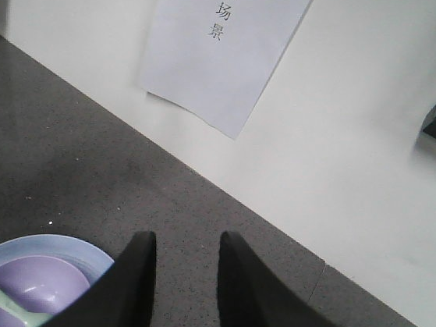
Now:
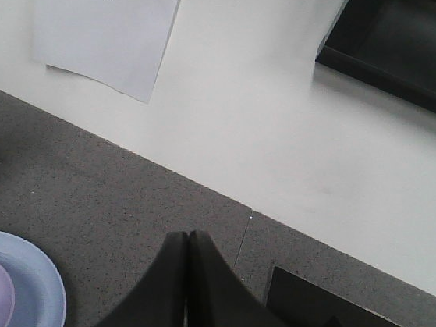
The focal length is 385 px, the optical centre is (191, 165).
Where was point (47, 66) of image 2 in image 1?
[147, 93]
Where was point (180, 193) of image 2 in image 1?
[253, 233]
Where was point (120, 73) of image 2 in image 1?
[214, 108]
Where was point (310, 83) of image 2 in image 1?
[410, 148]
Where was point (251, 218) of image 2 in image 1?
[323, 272]
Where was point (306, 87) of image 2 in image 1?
[405, 151]
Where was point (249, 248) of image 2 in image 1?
[317, 304]
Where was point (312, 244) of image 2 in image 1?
[386, 313]
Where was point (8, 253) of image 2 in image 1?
[90, 264]
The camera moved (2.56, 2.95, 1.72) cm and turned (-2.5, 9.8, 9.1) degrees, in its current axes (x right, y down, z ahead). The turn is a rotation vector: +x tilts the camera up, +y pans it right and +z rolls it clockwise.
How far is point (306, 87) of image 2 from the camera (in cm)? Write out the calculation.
Same point in image 1: (405, 151)
Lens distortion: small
Corrected for the turn = (405, 151) rotated by (2.5, -9.8, -9.1) degrees = (321, 109)
Disparity in y = 109 - 87 = 22 px
Pixels from centre = 109 - 165 = -56 px
Depth = (focal length · move down - pixels from centre · move ahead) / disparity = (385 · 2.95 - (-56) · 1.72) / 22 = (1135.75 - (-96.32)) / 22 = 1232.07 / 22 = 56.0 cm
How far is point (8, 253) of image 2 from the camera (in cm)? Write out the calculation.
Same point in image 1: (90, 264)
Lens distortion: small
Corrected for the turn = (90, 264) rotated by (2.5, -9.8, -9.1) degrees = (34, 272)
Disparity in x = 34 - 8 = 26 px
Pixels from centre = 34 - 191 = -157 px
Depth = (focal length · move right - pixels from centre · move ahead) / disparity = (385 · 2.56 - (-157) · 1.72) / 26 = (985.6 - (-270.04)) / 26 = 1255.64 / 26 = 48.3 cm
